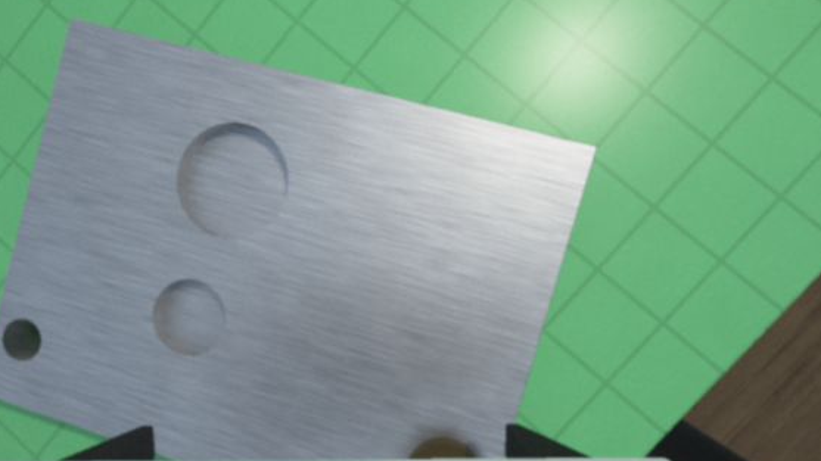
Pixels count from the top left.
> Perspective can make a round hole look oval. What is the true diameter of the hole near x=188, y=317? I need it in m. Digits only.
0.03
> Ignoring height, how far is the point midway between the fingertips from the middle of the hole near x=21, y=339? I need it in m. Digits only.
0.14
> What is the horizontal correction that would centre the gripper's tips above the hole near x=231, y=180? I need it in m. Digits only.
0.10
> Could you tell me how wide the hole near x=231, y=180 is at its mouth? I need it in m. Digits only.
0.05
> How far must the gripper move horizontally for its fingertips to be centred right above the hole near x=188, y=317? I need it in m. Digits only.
0.07
